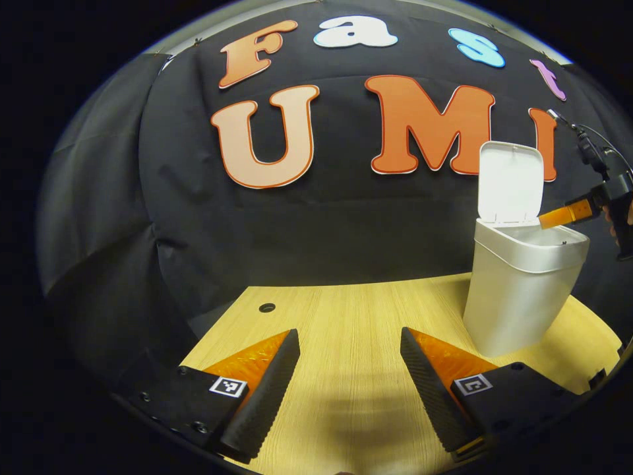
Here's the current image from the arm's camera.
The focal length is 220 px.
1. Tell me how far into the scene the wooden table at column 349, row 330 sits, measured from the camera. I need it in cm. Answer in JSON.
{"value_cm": 45.3}
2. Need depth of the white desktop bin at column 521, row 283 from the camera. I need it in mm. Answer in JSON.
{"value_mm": 190}
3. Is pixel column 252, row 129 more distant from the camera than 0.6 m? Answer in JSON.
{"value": false}
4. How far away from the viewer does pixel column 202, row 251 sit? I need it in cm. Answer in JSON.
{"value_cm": 58.9}
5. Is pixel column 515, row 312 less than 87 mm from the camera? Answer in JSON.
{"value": false}
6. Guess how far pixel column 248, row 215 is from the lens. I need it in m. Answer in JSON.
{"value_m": 0.572}
